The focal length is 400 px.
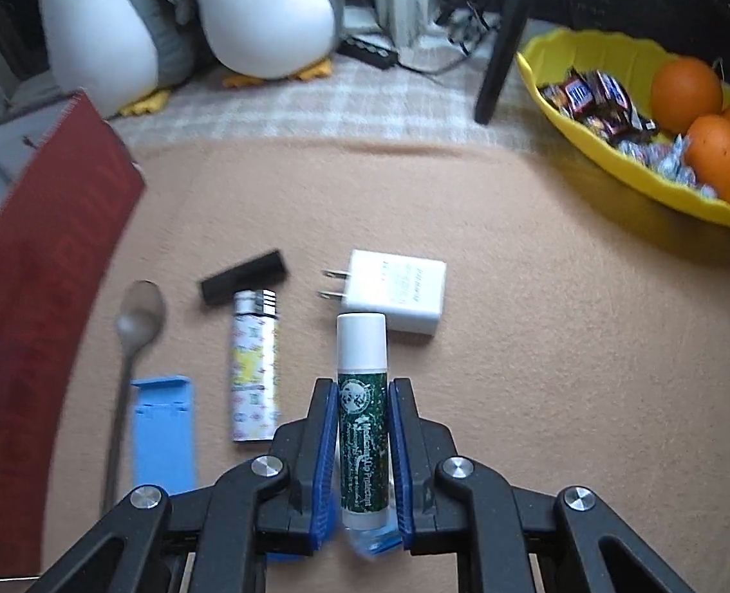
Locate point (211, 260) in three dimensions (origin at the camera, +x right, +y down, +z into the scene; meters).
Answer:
(-0.097, -0.022, 0.238)

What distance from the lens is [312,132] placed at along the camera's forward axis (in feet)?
0.935

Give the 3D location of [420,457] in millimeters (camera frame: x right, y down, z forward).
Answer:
(12, 36, 84)

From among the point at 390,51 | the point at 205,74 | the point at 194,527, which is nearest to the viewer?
the point at 194,527

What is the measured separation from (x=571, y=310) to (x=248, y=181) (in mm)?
228

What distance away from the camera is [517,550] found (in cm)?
5.4

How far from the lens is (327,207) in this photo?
0.815ft

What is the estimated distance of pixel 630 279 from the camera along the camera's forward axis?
209 mm

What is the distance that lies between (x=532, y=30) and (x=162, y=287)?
414 mm

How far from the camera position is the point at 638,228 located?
22.4 cm

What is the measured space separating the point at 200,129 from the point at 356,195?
0.550 ft

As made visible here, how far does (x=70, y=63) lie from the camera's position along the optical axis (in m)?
0.261

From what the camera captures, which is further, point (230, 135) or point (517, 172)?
point (230, 135)

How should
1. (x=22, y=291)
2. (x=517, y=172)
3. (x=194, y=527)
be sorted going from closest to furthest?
(x=194, y=527) → (x=22, y=291) → (x=517, y=172)

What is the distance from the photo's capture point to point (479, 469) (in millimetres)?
78

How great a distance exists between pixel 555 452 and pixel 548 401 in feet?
0.090

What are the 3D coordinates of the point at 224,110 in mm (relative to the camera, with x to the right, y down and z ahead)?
(-125, -165, 311)

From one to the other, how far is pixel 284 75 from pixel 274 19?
2.45 inches

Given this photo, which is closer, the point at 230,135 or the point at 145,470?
the point at 145,470

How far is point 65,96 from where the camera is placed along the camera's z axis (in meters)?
0.187

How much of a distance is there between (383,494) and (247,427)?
9.6 cm

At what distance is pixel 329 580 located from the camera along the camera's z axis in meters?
0.154
